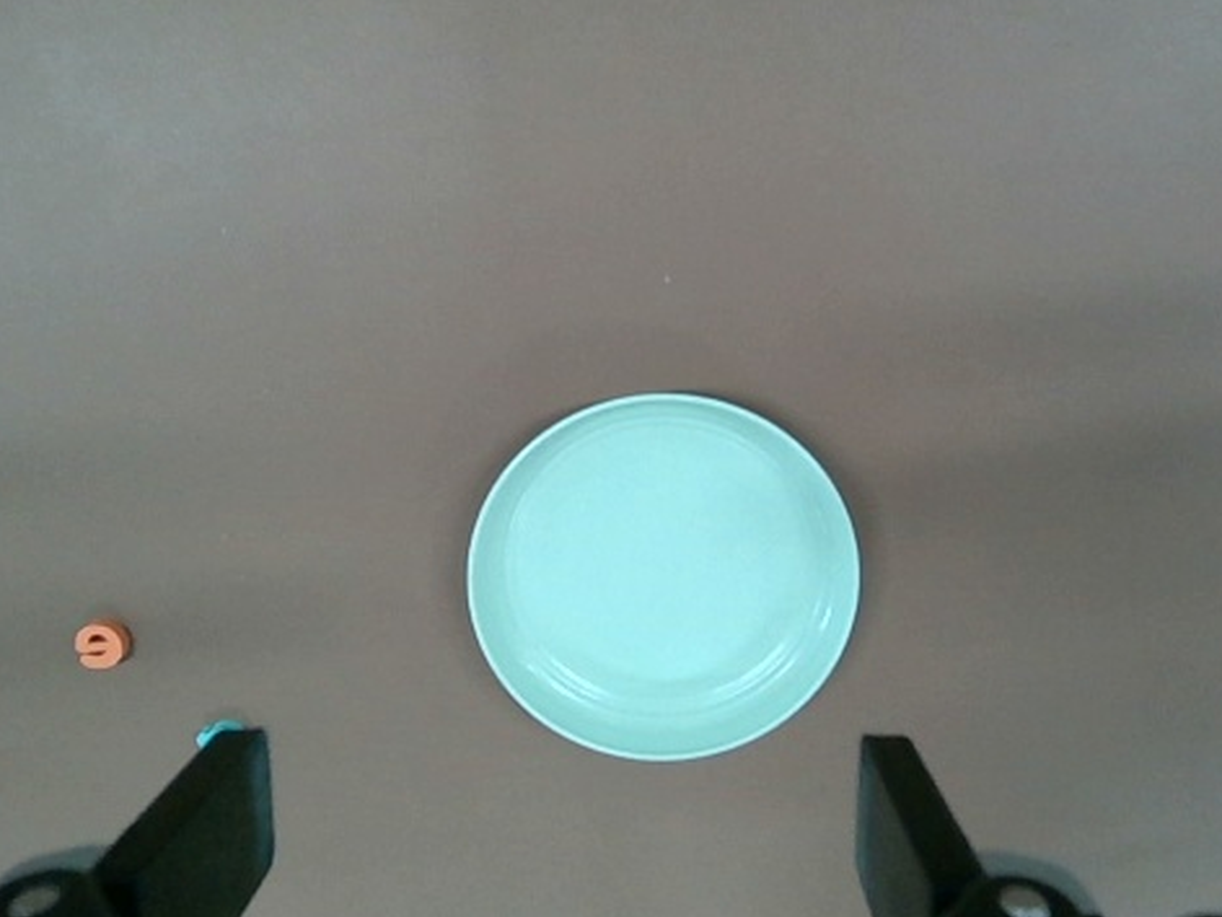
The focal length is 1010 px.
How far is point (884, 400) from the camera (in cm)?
50.8
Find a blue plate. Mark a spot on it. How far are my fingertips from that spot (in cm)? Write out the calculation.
Where the fingertips would meet: pixel (574, 757), depth ≈ 16.4 cm
Blue plate: pixel (666, 550), depth ≈ 52.5 cm
Ahead = object depth − fingertip depth = 52.5 − 16.4 = 36.1 cm
Right of the fingertips ≈ 2.4 cm
Down from the fingertips ≈ 2.3 cm
Straight-line distance = √(ahead² + right² + down²) = √(36.1² + 2.4² + 2.3²) = 36.3 cm
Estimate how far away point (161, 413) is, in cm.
51.5
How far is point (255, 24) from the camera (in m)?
0.472
